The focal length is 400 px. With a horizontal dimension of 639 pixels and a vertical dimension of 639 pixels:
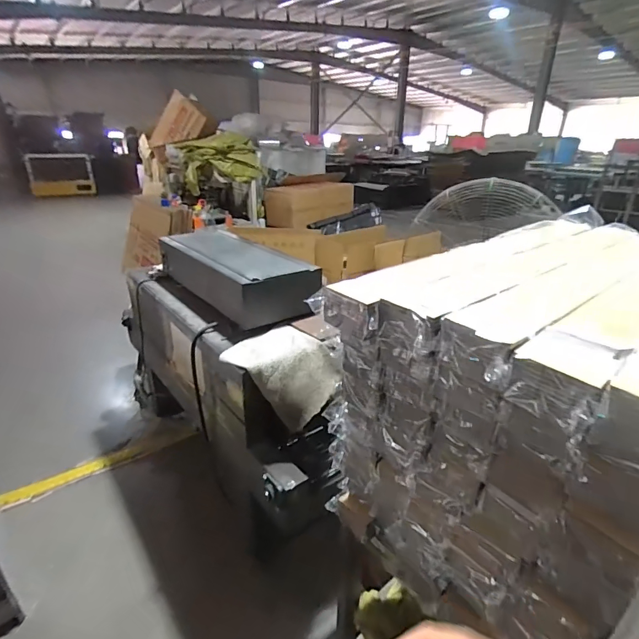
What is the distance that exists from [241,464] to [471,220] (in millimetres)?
1542

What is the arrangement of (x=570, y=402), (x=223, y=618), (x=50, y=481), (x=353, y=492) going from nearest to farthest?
(x=570, y=402)
(x=353, y=492)
(x=223, y=618)
(x=50, y=481)

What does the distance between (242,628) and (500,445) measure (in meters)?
1.240

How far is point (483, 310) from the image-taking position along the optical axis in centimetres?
56.9

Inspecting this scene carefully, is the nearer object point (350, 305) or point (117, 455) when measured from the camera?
point (350, 305)

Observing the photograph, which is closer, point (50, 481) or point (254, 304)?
point (254, 304)

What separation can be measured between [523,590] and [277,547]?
1.022 m

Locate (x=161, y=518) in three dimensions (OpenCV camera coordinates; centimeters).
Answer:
(-70.2, 88.2, 176.1)

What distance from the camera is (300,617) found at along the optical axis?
1375 mm

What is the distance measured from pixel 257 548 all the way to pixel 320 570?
24.6cm

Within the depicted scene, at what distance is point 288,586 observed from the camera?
138.8cm

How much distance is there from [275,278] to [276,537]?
901 mm

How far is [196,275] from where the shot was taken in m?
1.483

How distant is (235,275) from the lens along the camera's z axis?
4.327ft

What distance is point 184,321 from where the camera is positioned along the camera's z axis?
1507 mm

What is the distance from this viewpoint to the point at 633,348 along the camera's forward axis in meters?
0.473

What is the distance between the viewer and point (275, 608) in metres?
1.364

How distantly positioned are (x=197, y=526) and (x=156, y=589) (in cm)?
26.6

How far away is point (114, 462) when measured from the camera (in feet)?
6.733

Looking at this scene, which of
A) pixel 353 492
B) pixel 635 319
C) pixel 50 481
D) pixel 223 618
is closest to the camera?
pixel 635 319

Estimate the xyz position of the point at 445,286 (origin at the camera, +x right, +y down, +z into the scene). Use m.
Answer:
(0.206, -0.053, 0.659)

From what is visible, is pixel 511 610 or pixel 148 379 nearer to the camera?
pixel 511 610

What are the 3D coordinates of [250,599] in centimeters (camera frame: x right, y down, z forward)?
(-23.5, 95.3, 134.8)
